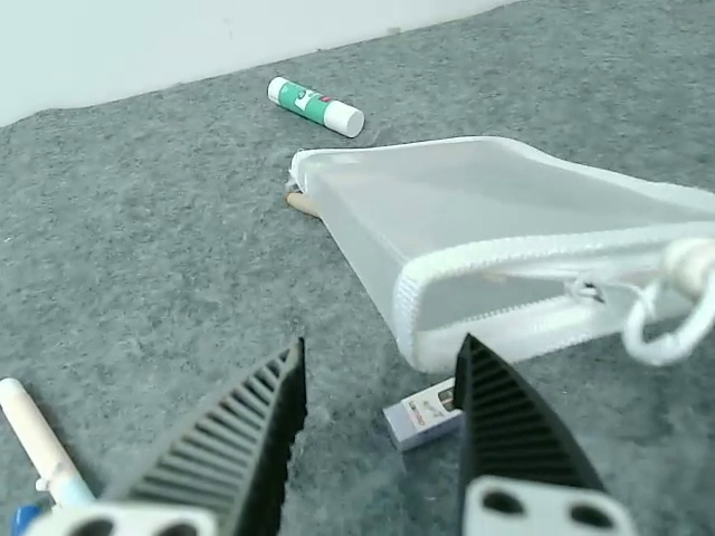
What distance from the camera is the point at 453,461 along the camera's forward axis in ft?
0.676

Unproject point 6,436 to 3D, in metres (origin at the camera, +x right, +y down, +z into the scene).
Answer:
(-0.164, 0.077, 0.236)

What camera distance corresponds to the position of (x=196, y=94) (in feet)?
1.260

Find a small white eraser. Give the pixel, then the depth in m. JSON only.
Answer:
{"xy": [422, 417], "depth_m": 0.205}

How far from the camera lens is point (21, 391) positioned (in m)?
0.242

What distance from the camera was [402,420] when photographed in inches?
8.08

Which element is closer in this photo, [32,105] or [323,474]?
[323,474]

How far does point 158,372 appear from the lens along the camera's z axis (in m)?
0.249

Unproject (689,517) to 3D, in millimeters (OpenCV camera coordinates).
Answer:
(117, 86, 176)

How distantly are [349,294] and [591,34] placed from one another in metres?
0.274

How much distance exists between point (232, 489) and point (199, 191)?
0.265 m

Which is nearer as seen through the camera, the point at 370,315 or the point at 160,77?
the point at 370,315

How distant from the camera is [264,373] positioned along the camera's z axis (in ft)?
0.366

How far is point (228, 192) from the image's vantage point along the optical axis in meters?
0.315

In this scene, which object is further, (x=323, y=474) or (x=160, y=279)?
(x=160, y=279)

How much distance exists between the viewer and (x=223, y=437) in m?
0.094

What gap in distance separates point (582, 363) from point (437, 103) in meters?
0.204

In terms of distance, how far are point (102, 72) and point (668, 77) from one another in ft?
1.336
